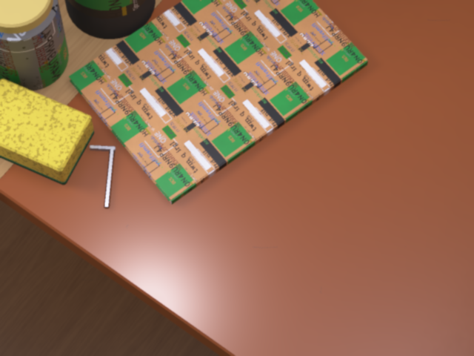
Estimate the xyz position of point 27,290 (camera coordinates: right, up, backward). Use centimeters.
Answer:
(-33.5, -18.0, -214.1)

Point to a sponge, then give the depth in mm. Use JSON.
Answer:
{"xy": [41, 133], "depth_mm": 1215}

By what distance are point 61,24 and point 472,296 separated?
44.5cm

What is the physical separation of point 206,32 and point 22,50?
0.189 metres

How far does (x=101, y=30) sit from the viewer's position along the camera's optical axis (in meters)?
1.279

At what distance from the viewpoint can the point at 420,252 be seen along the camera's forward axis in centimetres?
121.2

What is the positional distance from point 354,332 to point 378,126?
204 mm

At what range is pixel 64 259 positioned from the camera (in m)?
2.163

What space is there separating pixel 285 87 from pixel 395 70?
0.358 feet

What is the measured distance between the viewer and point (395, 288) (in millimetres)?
1198

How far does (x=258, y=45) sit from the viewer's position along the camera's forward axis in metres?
1.282

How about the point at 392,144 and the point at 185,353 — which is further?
the point at 185,353

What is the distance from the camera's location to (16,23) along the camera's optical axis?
3.801 ft

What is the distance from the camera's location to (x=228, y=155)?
1236 millimetres

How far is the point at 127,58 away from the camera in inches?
50.18

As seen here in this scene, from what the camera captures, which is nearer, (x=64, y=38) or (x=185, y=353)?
(x=64, y=38)

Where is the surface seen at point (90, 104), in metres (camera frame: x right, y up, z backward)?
(-0.138, 0.069, -1.264)

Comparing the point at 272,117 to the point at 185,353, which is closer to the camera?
the point at 272,117
